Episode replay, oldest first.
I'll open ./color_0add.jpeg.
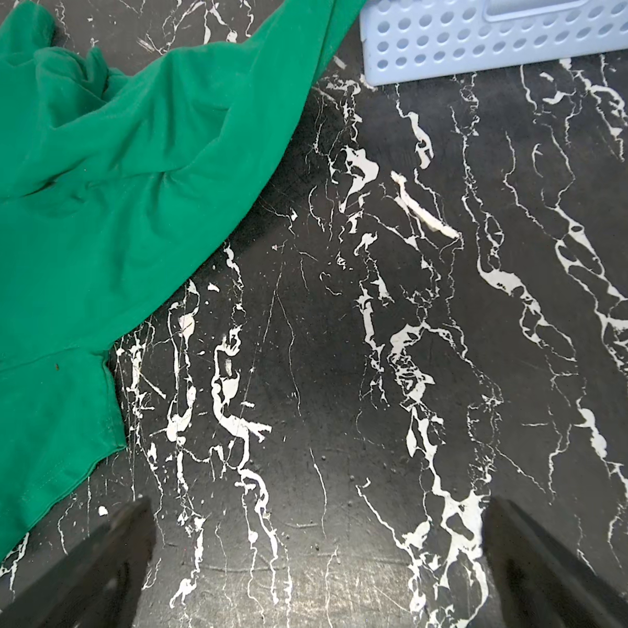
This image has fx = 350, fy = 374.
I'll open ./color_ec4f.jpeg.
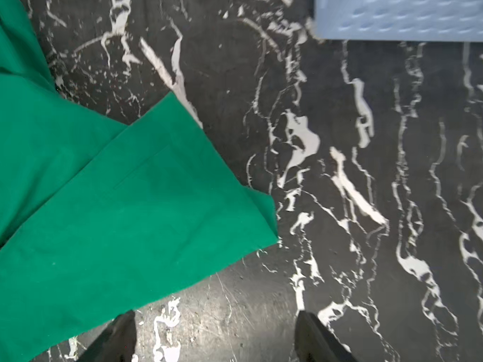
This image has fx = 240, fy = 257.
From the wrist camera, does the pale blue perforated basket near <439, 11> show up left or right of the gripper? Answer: Right.
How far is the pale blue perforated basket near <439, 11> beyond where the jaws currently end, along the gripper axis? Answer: Around 4.8 in.
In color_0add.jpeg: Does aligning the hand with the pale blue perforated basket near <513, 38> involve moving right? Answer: Yes.
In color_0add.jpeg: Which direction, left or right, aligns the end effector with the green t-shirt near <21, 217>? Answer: Left.
